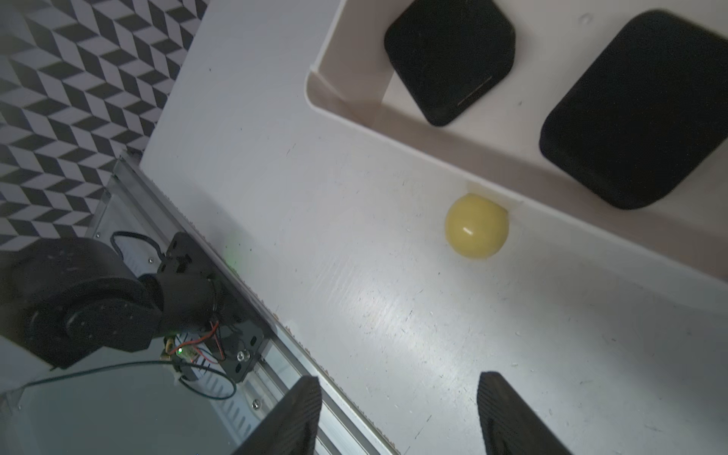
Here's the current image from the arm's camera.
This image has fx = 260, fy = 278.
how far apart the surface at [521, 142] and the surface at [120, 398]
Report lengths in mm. 569 millimetres
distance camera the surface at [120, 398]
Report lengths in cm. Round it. 35 centimetres
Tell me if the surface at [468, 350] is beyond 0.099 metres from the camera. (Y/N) Y
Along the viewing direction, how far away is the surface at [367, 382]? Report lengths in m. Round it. 0.23 metres
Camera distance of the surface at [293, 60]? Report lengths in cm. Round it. 30 centimetres
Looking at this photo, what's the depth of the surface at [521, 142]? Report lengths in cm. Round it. 20 centimetres
